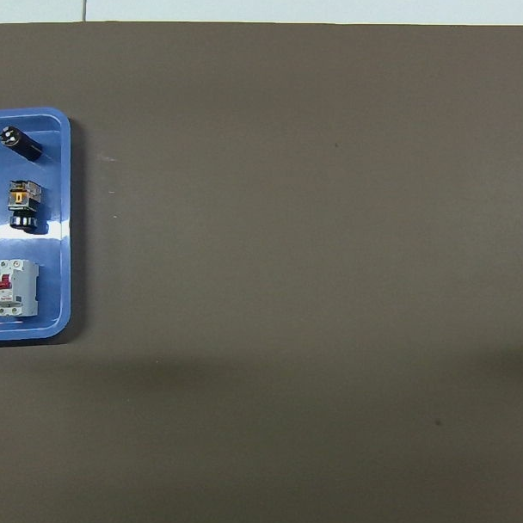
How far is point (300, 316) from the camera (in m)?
0.851
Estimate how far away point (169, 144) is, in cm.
88.0
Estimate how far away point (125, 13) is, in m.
0.899
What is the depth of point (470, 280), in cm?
85.2
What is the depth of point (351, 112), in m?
0.882
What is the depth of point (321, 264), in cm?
85.4
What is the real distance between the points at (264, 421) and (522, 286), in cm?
41.8
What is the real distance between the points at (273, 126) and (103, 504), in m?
0.591
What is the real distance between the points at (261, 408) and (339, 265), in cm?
23.3
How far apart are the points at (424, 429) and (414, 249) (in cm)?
25.8
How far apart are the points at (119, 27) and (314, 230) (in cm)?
43.0
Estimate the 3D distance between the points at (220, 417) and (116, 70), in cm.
53.9
